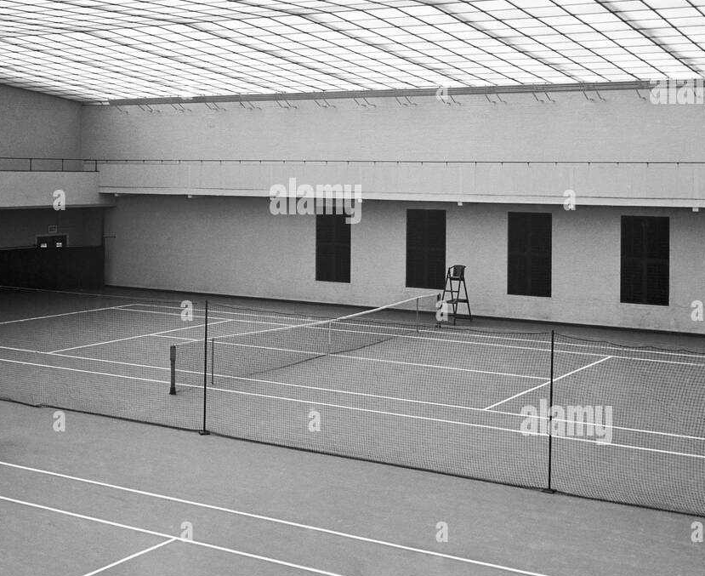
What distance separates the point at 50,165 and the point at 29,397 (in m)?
26.2

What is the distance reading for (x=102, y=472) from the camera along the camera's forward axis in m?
18.5

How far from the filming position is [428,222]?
41430 mm

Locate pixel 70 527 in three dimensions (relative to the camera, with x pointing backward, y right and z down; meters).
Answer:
(-15.55, -4.14, 3.50)

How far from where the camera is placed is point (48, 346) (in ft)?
106

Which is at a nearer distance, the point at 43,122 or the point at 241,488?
the point at 241,488

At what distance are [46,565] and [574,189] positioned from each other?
26653mm

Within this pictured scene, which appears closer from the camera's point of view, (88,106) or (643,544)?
(643,544)

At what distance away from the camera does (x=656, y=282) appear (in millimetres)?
37267

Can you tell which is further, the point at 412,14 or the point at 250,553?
the point at 412,14

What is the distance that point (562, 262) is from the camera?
38852mm

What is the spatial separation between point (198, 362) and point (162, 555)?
15.9 metres

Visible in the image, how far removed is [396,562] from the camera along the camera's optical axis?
14.4 meters

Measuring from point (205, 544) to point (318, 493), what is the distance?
117 inches

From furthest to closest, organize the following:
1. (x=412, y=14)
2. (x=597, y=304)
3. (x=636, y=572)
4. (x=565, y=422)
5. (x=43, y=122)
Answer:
(x=43, y=122), (x=597, y=304), (x=412, y=14), (x=565, y=422), (x=636, y=572)

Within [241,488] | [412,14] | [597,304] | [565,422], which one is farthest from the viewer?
[597,304]

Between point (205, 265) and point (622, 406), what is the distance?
26.4m

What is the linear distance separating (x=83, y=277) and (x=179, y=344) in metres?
18.4

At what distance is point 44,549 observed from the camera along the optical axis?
572 inches

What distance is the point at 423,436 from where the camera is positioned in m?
21.5

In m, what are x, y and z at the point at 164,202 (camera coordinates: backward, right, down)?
(-48.38, -8.67, -3.96)

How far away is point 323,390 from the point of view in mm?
25786

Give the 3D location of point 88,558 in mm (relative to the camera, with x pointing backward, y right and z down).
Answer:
(-14227, -3536, 3620)
